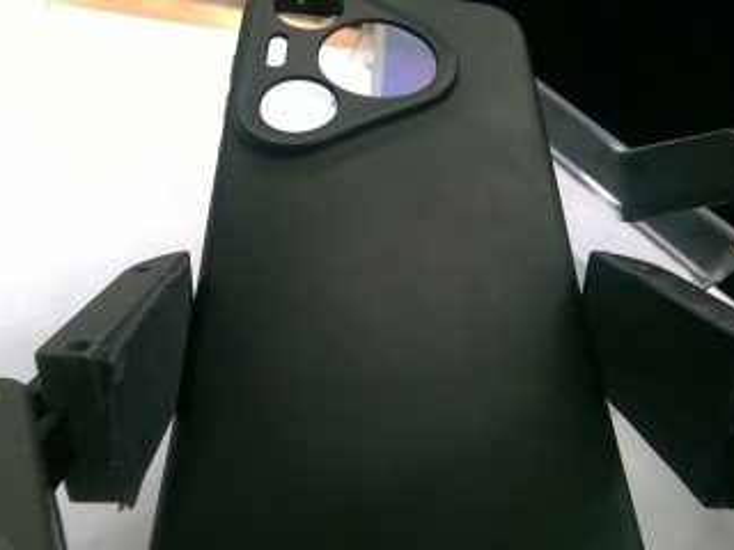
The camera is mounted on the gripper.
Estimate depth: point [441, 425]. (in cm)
8 cm
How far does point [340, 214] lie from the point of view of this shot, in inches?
4 in
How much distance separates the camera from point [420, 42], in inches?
5 in
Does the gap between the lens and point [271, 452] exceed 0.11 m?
no
